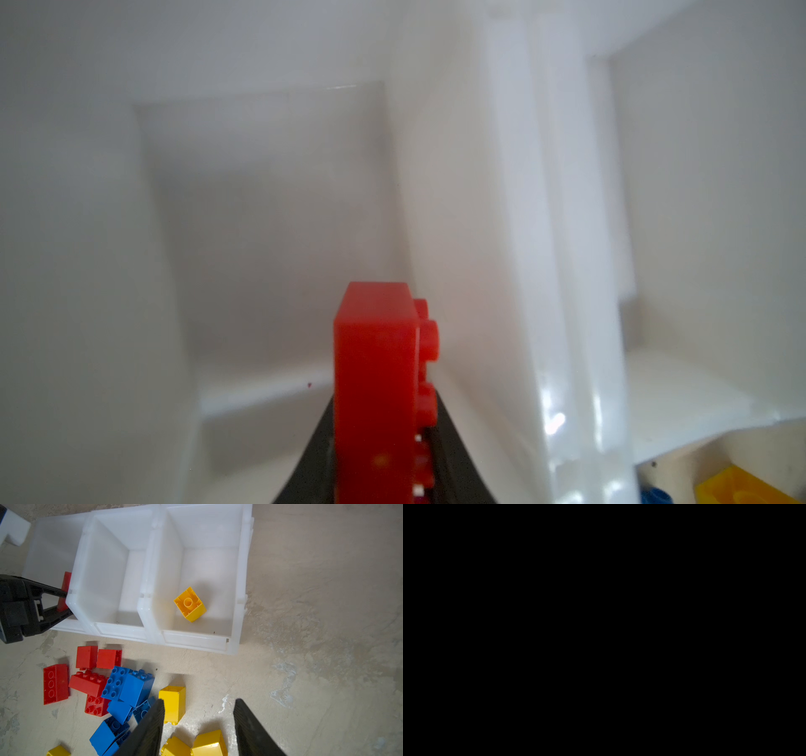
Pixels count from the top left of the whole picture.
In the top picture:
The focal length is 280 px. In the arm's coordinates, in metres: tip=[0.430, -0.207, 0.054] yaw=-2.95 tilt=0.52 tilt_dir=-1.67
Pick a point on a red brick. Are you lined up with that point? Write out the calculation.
Red brick: pixel (375, 371)
Spot straight below the gripper: (387, 407)
Offset right in the picture ≈ -0.008 m
Offset up in the picture ≈ 0.024 m
Picture right, in the arm's axes = (cos(yaw), sin(yaw)) = (cos(-2.95), sin(-2.95)) = (-0.982, -0.190)
Picture up, in the arm's axes = (-sin(yaw), cos(yaw)) = (0.190, -0.982)
Move = offset right × picture right + offset up × picture up = -0.008 × (-0.982, -0.190) + 0.024 × (0.190, -0.982) = (0.012, -0.022) m
Goal = tip + move = (0.430, -0.207) + (0.012, -0.022) = (0.442, -0.229) m
Distance to move = √(0.012² + (-0.022)²) = 0.025 m
Lined up (within 0.02 m)? 0.025 ≥ 0.02, so no
